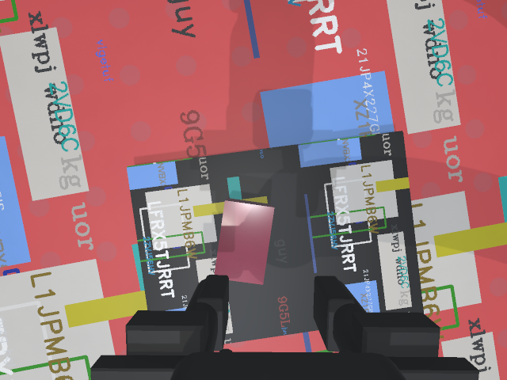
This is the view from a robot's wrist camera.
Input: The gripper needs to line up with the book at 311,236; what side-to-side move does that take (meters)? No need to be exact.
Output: Right by 0.04 m.
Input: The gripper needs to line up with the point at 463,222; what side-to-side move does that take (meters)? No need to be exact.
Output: Right by 0.16 m.
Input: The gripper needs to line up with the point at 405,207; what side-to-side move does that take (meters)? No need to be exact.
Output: Right by 0.11 m.
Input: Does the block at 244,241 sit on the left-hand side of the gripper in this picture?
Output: Yes.
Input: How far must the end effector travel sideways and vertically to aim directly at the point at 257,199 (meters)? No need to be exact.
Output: Left by 0.01 m / up by 0.04 m.
